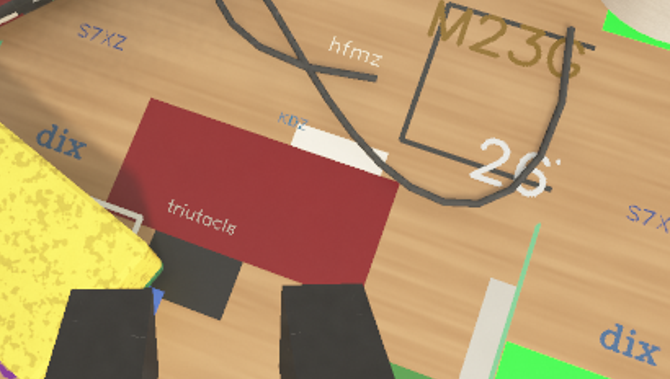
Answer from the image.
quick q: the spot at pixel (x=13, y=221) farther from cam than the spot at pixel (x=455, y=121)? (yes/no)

no

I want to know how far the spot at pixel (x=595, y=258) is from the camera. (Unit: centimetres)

30.0 cm

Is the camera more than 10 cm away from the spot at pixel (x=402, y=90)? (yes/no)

yes

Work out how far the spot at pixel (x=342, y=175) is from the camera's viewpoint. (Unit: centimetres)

30.1 cm

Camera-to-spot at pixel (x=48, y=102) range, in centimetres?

29.9 cm

